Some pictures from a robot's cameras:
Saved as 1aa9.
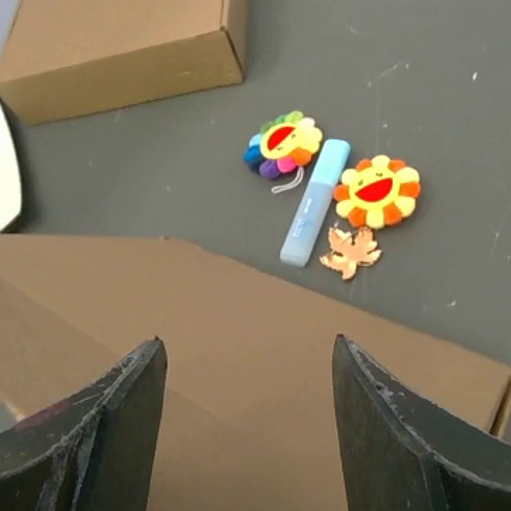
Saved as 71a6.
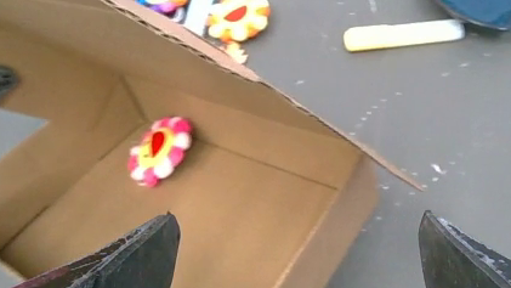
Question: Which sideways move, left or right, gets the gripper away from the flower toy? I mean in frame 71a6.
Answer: right

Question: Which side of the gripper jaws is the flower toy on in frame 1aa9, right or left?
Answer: right

